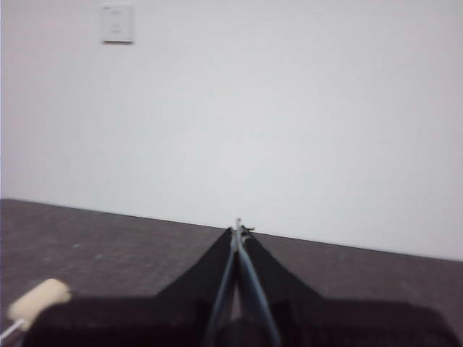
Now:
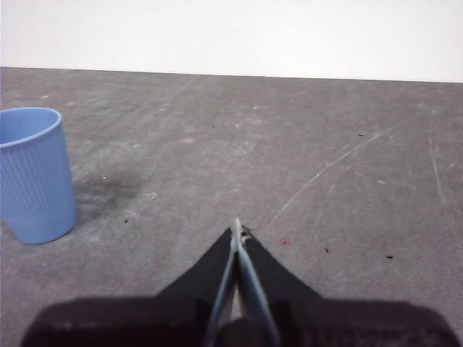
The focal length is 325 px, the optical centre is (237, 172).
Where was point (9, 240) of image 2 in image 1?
out of view
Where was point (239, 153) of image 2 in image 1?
hidden
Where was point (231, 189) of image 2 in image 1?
out of view
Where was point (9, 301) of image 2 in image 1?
out of view
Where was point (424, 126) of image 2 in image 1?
hidden
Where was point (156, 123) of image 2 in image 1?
hidden
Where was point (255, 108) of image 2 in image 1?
hidden
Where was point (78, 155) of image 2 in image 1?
hidden
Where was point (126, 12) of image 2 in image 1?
[159, 175]
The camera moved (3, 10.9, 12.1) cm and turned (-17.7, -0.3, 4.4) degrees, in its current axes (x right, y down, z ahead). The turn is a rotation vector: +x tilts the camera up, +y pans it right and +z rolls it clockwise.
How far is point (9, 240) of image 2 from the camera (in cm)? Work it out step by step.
In image 1: out of view, so can't triangulate
Estimated depth ≈ 30.6 cm
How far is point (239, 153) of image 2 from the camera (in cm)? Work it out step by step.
In image 1: hidden, so can't triangulate
Estimated depth ≈ 44.1 cm
